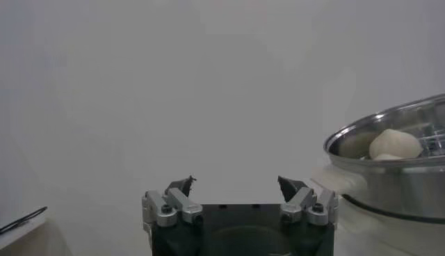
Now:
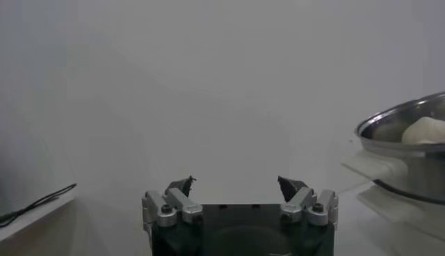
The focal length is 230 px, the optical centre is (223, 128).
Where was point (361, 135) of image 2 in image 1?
[329, 150]
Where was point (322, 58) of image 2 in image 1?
[295, 72]
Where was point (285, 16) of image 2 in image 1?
[257, 32]
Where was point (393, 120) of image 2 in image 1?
[359, 132]
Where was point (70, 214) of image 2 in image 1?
[41, 238]
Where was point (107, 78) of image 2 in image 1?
[80, 96]
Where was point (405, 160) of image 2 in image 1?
[364, 176]
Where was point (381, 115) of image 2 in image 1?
[348, 129]
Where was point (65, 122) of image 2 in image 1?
[36, 142]
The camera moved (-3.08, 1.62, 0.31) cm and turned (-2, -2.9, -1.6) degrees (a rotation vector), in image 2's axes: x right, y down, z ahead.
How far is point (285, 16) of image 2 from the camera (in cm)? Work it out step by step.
Same point in image 1: (257, 32)
Lens distortion: small
Without the rotation = (257, 32) rotated by (2, 2.9, 1.6) degrees = (272, 23)
Shift in x = 272 - 285 = -13 px
Pixels from centre = 272 - 223 = 49 px
Depth = (focal length * move right - pixels from centre * move ahead) / shift = (230 * (-3.08) - 49 * 0.31) / (-13) = (-708.4 - 15.19) / (-13) = -723.59 / (-13) = 55.7 cm
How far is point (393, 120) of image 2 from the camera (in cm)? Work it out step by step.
Same point in image 1: (359, 132)
Lens distortion: small
Without the rotation = (359, 132) rotated by (2, 2.9, 1.6) degrees = (375, 128)
Shift in x = 375 - 393 = -18 px
Pixels from centre = 375 - 223 = 152 px
Depth = (focal length * move right - pixels from centre * move ahead) / shift = (230 * (-3.08) - 152 * 0.31) / (-18) = (-708.4 - 47.12) / (-18) = -755.52 / (-18) = 42.0 cm
